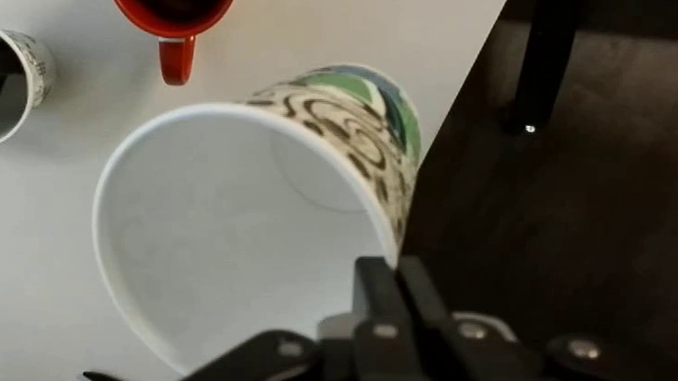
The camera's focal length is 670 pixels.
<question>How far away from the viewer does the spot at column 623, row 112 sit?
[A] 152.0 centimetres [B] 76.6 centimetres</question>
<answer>[A] 152.0 centimetres</answer>
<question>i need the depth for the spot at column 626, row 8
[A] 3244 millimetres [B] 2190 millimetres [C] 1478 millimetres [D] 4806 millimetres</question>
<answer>[C] 1478 millimetres</answer>
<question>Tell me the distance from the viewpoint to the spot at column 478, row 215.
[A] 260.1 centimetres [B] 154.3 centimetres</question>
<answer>[B] 154.3 centimetres</answer>
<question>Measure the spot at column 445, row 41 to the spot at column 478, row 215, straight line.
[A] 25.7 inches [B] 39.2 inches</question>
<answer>[B] 39.2 inches</answer>
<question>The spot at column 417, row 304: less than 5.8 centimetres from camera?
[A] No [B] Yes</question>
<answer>[A] No</answer>
